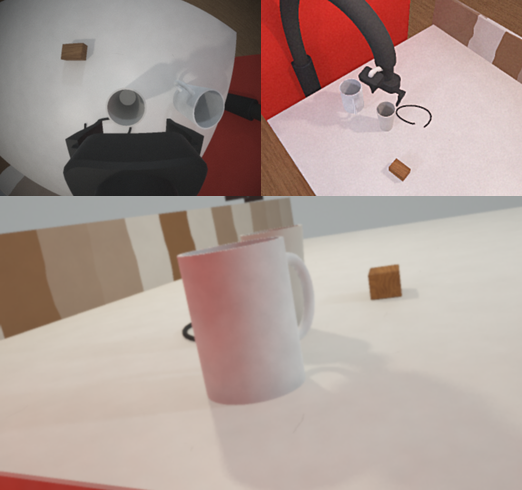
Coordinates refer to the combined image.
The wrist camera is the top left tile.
Q1. How do I get my jaws over to the block? Need all three directions.
A1. Left: 5.6 inches; up: 5.4 inches; forward: 4.3 inches

Q2. Camera-to-cup at pixel (125, 107) range?
A2. 11.4 inches

Q3. How far should you strafe to line up with the cup at pixel (125, 107)?
A3. Left: 0.8 inches

Q4. which direction should the robot hand go, and how much, to face the mug at pixel (204, 106) straight on
A4. Right: 7.2 inches; up: 0.1 inches

